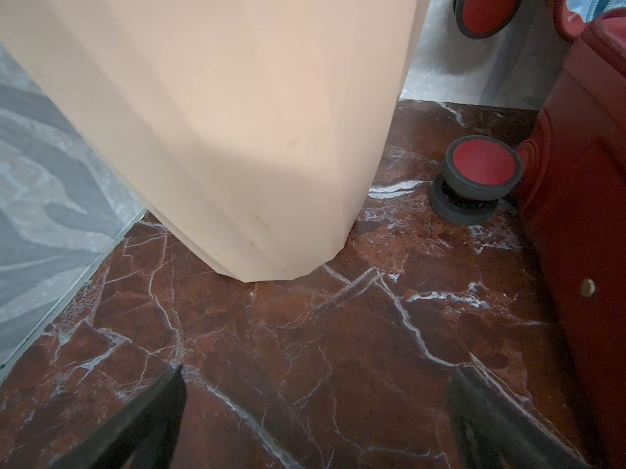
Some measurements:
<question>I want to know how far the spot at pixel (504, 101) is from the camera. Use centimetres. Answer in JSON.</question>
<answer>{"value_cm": 35.8}</answer>
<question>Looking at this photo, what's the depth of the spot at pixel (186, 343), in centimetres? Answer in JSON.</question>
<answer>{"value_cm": 17.7}</answer>
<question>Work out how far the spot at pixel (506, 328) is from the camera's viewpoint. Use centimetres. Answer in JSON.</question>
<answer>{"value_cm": 17.5}</answer>
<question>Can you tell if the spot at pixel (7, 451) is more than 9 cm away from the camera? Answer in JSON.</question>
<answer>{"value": true}</answer>
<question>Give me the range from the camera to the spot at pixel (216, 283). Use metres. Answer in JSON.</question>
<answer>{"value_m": 0.204}</answer>
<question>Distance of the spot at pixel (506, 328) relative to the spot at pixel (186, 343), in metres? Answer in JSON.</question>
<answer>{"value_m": 0.214}</answer>
